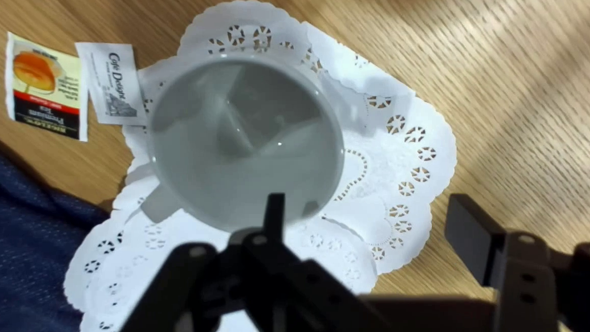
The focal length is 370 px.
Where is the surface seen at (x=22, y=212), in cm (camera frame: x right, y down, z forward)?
(-20.3, 3.4, 27.8)

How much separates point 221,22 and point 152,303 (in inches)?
7.44

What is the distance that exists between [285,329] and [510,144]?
222 millimetres

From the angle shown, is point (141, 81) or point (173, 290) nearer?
point (173, 290)

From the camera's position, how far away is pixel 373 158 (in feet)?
0.882

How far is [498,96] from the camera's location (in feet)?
0.787

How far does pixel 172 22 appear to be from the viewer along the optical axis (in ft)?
0.779

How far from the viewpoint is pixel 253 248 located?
0.378 feet

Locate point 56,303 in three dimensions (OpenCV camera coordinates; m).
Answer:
(-0.198, 0.115, 0.310)

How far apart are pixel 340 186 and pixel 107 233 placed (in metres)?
0.183

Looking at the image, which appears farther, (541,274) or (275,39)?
(275,39)

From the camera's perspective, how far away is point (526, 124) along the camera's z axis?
0.808 feet

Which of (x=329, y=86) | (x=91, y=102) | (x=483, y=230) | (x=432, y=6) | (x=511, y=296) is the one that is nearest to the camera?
(x=511, y=296)

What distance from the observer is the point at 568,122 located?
0.243 m

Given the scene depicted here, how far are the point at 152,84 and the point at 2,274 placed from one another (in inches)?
7.57

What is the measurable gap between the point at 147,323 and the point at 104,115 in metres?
0.226

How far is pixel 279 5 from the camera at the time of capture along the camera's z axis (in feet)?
0.745

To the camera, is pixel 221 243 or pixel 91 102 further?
pixel 221 243

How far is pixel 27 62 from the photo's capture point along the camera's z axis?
0.845ft

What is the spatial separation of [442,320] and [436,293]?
0.262 metres

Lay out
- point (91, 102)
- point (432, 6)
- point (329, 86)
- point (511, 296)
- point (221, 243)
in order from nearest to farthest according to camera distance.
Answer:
1. point (511, 296)
2. point (432, 6)
3. point (329, 86)
4. point (91, 102)
5. point (221, 243)

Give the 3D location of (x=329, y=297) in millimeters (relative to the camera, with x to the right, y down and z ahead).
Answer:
(8, 31, 87)

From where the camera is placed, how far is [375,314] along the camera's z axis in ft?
0.254
